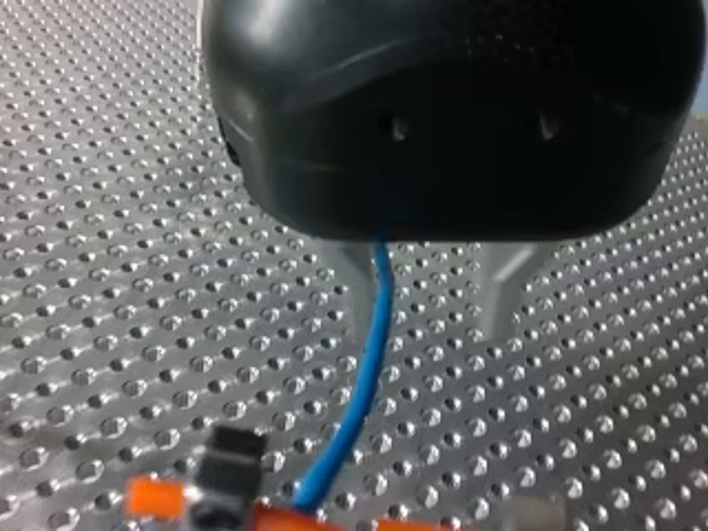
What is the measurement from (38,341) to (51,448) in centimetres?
5.4

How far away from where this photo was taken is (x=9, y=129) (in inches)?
15.82

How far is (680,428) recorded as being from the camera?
0.308 metres

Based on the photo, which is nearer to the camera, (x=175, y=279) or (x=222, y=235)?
(x=175, y=279)

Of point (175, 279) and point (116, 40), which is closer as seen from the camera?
point (175, 279)

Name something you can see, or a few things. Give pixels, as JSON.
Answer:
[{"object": "blue cable", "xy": [370, 341]}]

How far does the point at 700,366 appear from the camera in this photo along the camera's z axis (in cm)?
35.1

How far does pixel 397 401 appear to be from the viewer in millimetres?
290

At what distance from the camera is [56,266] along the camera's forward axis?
32.2 cm

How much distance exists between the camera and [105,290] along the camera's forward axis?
1.024 ft

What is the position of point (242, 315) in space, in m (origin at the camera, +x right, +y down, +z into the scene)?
(-0.052, 0.023, 0.315)

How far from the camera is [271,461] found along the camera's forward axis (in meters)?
0.255

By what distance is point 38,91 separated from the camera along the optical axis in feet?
1.451

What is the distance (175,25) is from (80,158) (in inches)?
8.95

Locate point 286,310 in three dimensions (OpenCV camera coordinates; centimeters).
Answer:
(-3.2, 2.2, 32.3)

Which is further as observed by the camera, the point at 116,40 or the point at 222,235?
the point at 116,40

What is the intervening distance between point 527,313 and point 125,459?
216 millimetres

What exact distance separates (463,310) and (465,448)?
88mm
